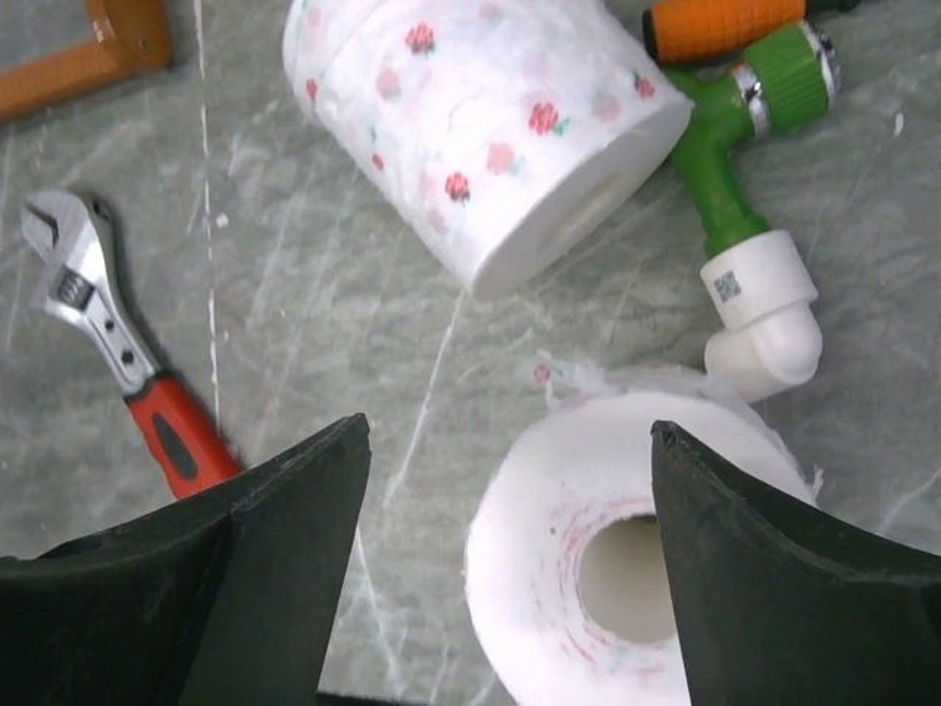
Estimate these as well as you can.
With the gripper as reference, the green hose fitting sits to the right.
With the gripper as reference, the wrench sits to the left.
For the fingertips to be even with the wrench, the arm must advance 19 cm.
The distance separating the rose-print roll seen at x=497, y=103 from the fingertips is 11 cm.
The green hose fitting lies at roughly 25 cm from the camera.
